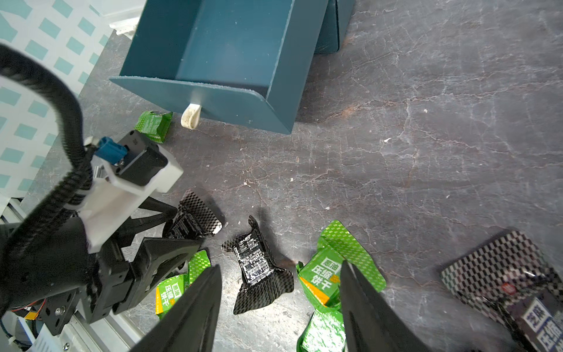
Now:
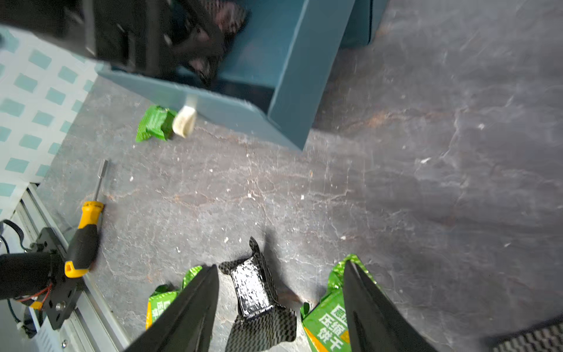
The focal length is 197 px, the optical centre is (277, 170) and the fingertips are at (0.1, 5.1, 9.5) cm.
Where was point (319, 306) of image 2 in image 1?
[311, 261]
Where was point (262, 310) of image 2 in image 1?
[263, 276]
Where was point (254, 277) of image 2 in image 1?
[254, 249]
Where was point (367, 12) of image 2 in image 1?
[335, 24]
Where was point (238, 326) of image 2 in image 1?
[242, 294]
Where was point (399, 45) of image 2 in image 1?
[362, 51]
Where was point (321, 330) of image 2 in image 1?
[314, 277]
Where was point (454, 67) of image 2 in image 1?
[404, 67]
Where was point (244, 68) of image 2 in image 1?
[238, 72]
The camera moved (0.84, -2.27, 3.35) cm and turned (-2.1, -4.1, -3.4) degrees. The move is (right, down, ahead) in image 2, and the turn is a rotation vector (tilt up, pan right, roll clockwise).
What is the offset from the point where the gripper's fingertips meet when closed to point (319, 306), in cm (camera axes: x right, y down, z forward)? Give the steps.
In image 1: (311, 261)
Lens distortion: small
Corrected for the turn = (311, 261) rotated by (2.1, 4.1, 3.4) degrees = (320, 256)
Shift in y = 256 - 306 = -50 px
Pixels from centre = 256 - 170 = 86 px
Depth = (focal length * move down - pixels from centre * move ahead) / shift = (197 * (-2.27) - 86 * 3.35) / (-50) = (-447.19 - 288.1) / (-50) = -735.29 / (-50) = 14.7 cm
Right of the camera ≈ 3.2 cm
Down from the camera ≈ 9.5 cm
Offset = (right, down, depth) - fingertips = (3.2, 9.5, 14.7) - (0.1, 5.1, 9.5) = (3.1, 4.4, 5.2) cm
Between the fingers? no
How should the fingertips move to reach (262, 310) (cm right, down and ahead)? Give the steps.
In image 1: (263, 276)
Lens distortion: small
Corrected for the turn = (263, 276) rotated by (2.1, 4.1, 3.4) degrees = (271, 266)
Shift in y = 266 - 310 = -44 px
Pixels from centre = 266 - 170 = 96 px
Depth = (focal length * move down - pixels from centre * move ahead) / shift = (197 * (-2.27) - 96 * 3.35) / (-44) = (-447.19 - 321.6) / (-44) = -768.79 / (-44) = 17.5 cm
Right of the camera ≈ -1.3 cm
Down from the camera ≈ 11.6 cm
Offset = (right, down, depth) - fingertips = (-1.3, 11.6, 17.5) - (0.1, 5.1, 9.5) = (-1.4, 6.5, 8.0) cm
Between the fingers? no
